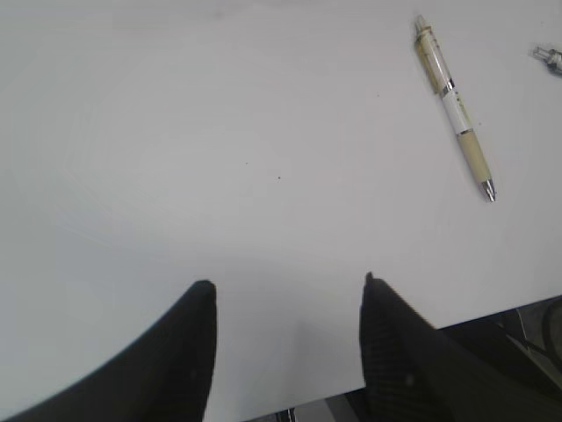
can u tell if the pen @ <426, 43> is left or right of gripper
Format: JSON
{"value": "right"}
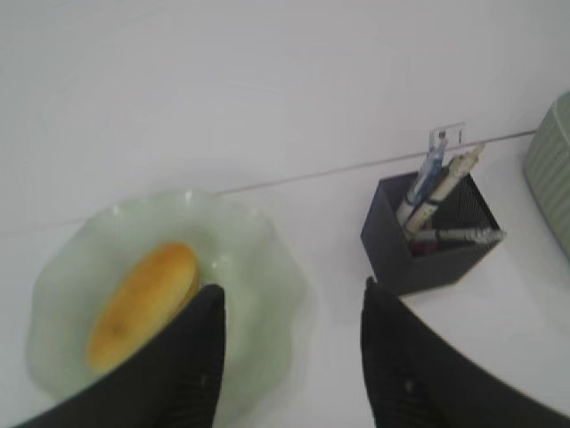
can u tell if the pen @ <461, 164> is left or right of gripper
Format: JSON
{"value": "right"}
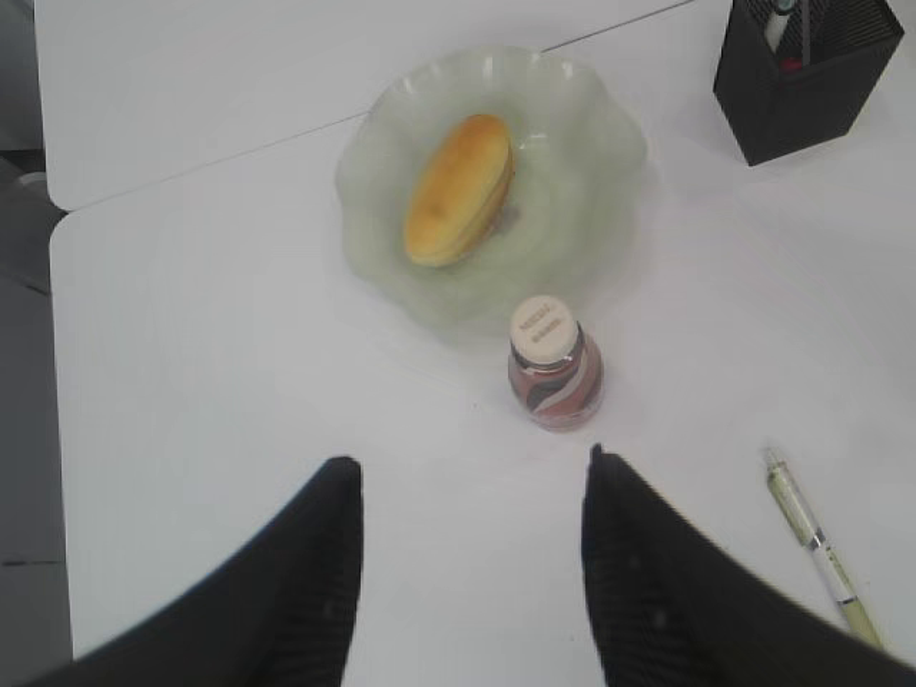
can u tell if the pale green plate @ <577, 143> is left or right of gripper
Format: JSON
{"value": "right"}
